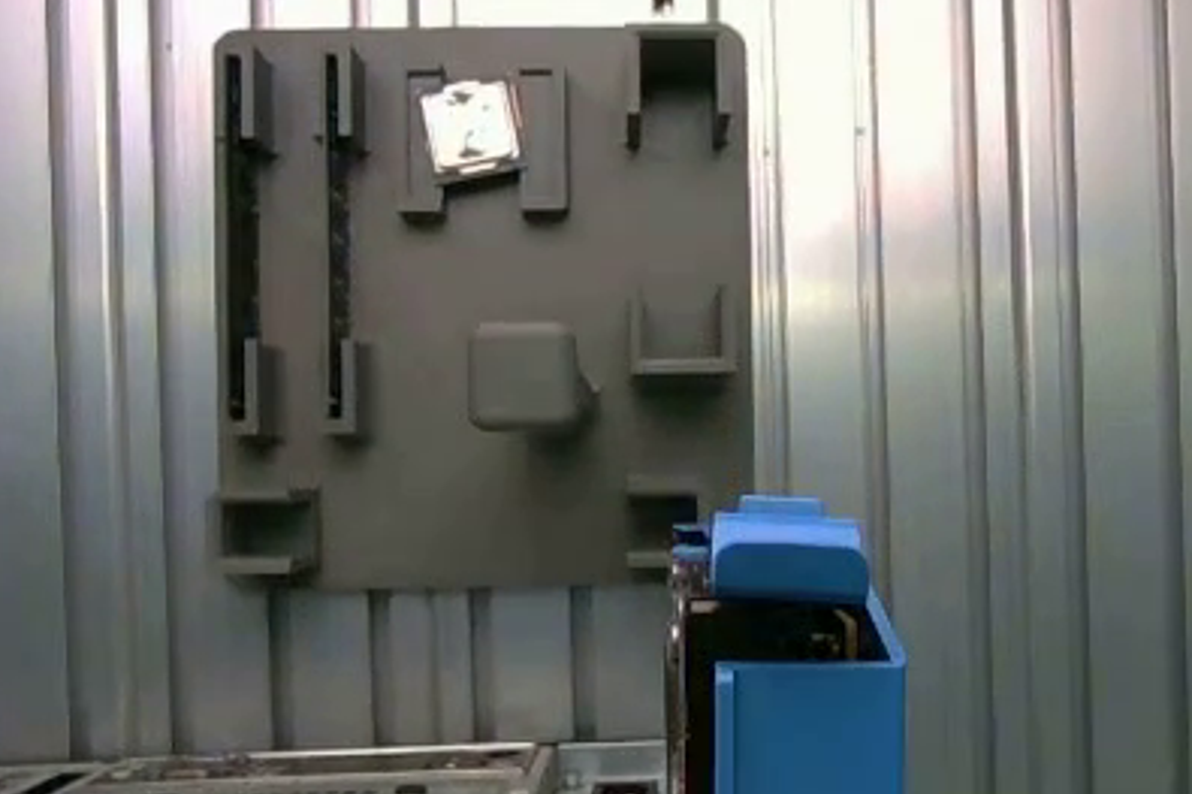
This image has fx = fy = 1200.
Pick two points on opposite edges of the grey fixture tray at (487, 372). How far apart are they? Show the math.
Actual span ≈ 21.5 cm
Edges: (475, 31), (484, 583)
Span in pixels = √((484 - 475)² + (583 - 31)²) = 552 px
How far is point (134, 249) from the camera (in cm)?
46.8
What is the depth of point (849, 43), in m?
0.478
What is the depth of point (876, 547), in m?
0.476
